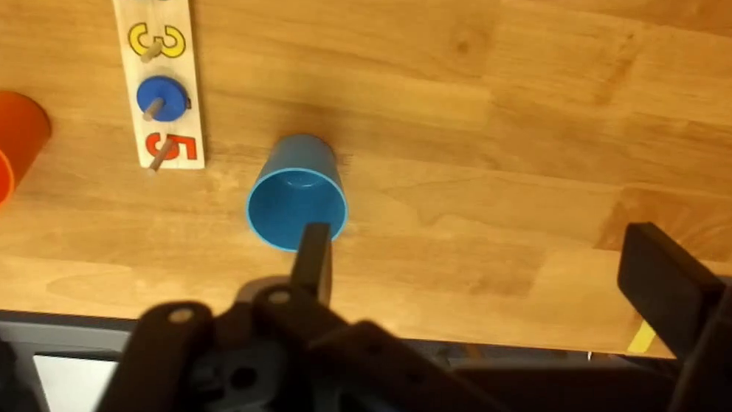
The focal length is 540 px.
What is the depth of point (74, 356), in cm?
101.9
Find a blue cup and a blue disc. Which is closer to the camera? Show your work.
Blue cup: pixel (297, 196), depth ≈ 48.9 cm
Blue disc: pixel (163, 88), depth ≈ 42.7 cm
Depths: 42.7 < 48.9
Closer to the camera: blue disc
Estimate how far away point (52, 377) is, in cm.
104.1
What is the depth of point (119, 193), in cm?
49.2
